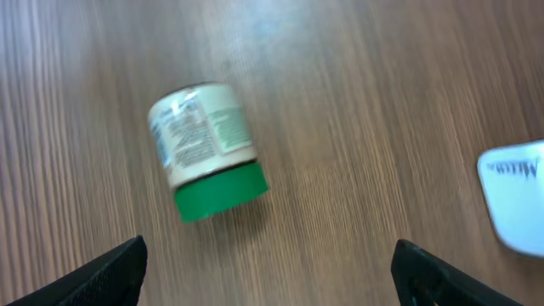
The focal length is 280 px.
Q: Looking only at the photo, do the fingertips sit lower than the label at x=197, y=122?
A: yes
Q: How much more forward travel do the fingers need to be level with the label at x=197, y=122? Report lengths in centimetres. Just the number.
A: 9.3
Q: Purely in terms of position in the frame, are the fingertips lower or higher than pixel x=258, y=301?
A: higher
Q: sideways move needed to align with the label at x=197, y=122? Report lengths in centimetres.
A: left by 4.5
